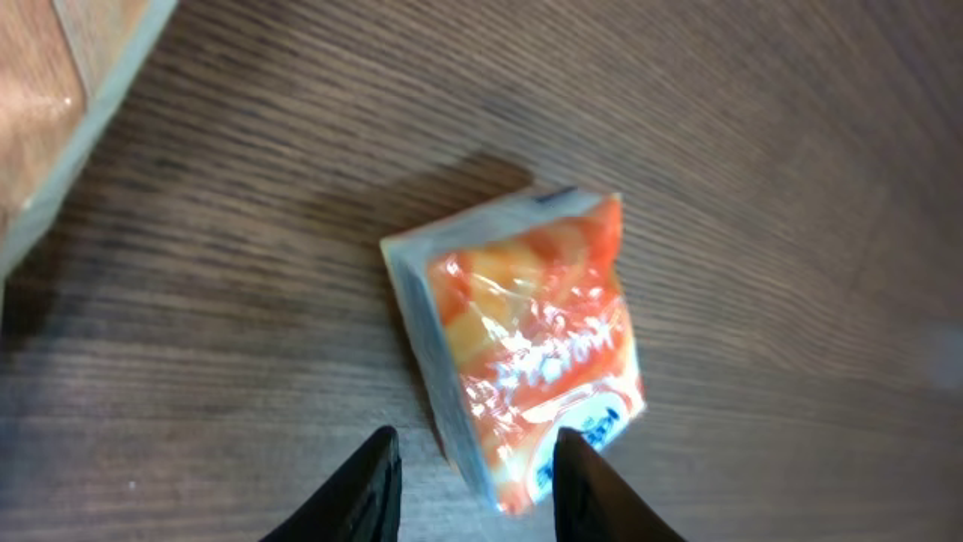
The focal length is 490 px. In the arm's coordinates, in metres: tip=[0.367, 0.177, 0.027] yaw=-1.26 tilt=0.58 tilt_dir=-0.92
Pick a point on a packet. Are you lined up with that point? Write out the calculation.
Packet: pixel (503, 271)
Spot straight below the gripper: (398, 371)
Gap right in the picture: about 0.015 m
Gap up in the picture: about 0.031 m
Picture right, in the arm's axes = (cos(yaw), sin(yaw)) = (cos(-1.26), sin(-1.26)) = (0.306, -0.952)
Picture up, in the arm's axes = (-sin(yaw), cos(yaw)) = (0.952, 0.306)
Move = gap right * picture right + gap up * picture up = 0.015 * (0.306, -0.952) + 0.031 * (0.952, 0.306) = (0.034, -0.005) m
Goal = tip + move = (0.367, 0.177) + (0.034, -0.005) = (0.401, 0.172) m
Distance to move = sqrt(0.034^2 + (-0.005)^2) = 0.034 m
Lined up (within 0.02 m)? 0.034 >= 0.02, so no
